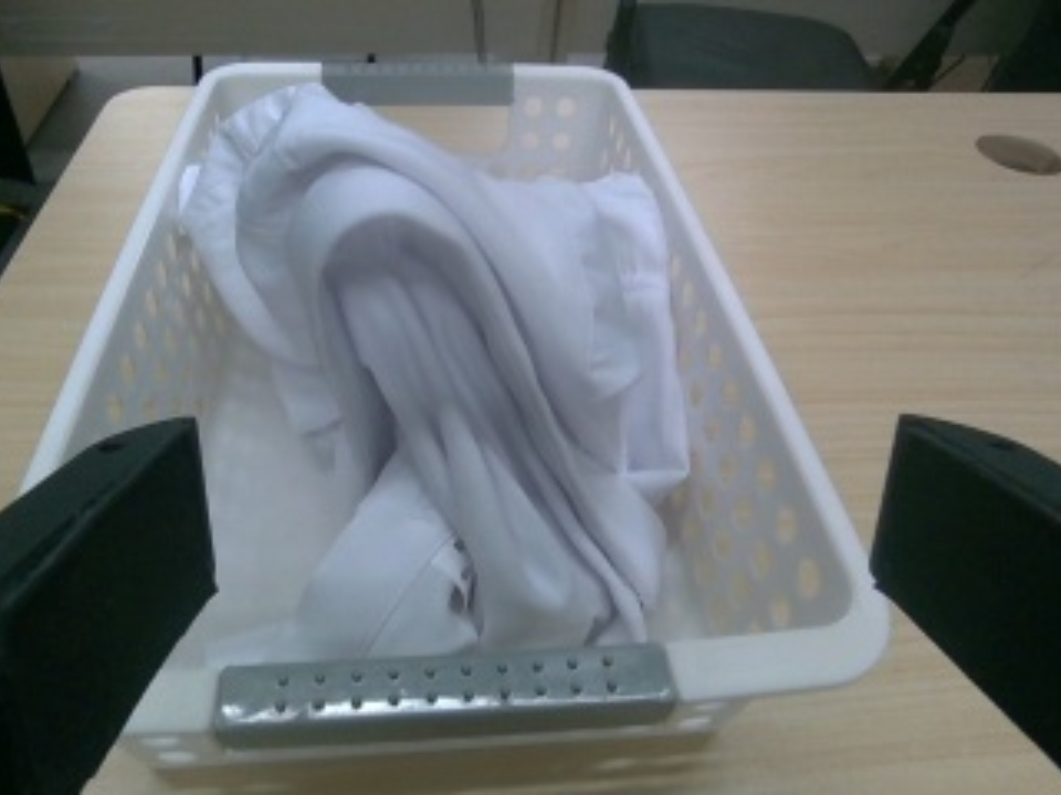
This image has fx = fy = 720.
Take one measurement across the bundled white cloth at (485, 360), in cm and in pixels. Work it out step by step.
Real size ≈ 12.6 cm
Edge pixels: (277, 383), (670, 341)
Size in the image = √((670 - 277)² + (383 - 341)²) = 395 px
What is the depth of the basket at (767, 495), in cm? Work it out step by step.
Real size ≈ 17.5 cm
Edge pixels: (47, 428), (778, 377)
Size in the image = √((778 - 47)² + (428 - 377)²) = 733 px
Distance = focal length · real size / size in the image = 720 · 17.5 / 733 = 17.2 cm
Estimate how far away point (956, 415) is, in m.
0.28
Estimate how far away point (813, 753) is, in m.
0.19
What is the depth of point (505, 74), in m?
0.30
